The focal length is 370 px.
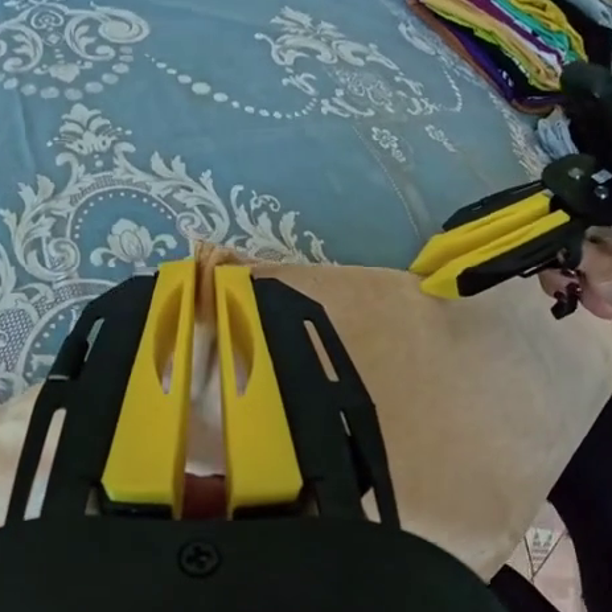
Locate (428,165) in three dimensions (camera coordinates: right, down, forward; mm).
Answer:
(174, -183, 480)

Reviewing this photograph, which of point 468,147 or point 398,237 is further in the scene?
point 468,147

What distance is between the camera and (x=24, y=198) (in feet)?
0.780

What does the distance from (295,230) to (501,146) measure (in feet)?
1.711

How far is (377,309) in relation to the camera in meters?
0.324

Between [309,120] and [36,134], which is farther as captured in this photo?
[309,120]

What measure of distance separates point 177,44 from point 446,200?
0.401 m

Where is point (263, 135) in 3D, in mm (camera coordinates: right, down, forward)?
(-39, -184, 375)

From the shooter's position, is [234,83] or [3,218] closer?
[3,218]

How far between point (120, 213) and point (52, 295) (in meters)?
0.091

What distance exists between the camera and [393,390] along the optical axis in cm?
30.5

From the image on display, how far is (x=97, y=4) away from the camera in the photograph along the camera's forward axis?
1.192ft

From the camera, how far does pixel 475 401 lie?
32.7cm

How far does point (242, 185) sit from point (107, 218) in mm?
131

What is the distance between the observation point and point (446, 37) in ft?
2.575

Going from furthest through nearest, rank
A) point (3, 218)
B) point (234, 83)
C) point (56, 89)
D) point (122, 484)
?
point (234, 83), point (56, 89), point (3, 218), point (122, 484)

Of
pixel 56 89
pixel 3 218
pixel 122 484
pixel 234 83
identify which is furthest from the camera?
pixel 234 83

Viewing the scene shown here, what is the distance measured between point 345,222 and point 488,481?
0.276m

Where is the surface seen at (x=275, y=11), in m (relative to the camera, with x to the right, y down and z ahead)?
(-0.020, -0.497, 0.514)

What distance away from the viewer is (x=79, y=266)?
242 mm

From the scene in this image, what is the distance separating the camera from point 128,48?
1.155 feet

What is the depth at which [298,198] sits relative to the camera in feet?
1.174

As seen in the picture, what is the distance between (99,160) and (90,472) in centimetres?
31.3
